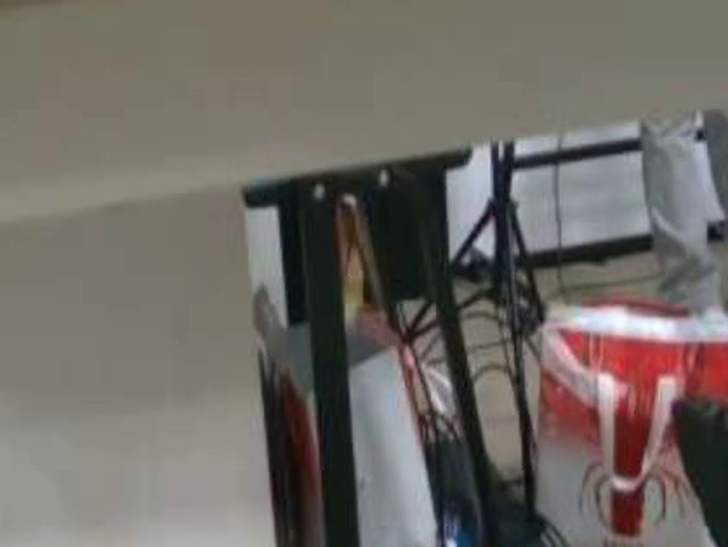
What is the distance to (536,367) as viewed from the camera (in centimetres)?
196.4

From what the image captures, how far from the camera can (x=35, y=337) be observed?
0.808 metres

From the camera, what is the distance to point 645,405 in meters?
1.389

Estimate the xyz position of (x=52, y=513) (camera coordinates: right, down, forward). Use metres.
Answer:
(-0.322, 0.187, 0.837)

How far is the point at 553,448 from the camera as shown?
1.461 metres

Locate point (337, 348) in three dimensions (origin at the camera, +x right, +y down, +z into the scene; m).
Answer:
(-0.031, 0.068, 0.999)

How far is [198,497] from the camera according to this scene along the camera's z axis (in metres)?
0.866

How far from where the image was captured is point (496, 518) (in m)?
1.085

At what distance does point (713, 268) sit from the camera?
2357 mm

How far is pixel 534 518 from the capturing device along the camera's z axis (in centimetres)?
147.4

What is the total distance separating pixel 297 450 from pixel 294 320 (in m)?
0.178

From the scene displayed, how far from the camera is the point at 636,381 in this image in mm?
1398

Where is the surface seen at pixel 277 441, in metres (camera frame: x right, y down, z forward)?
(-0.120, 0.178, 1.169)

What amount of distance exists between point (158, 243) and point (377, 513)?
1.533 feet
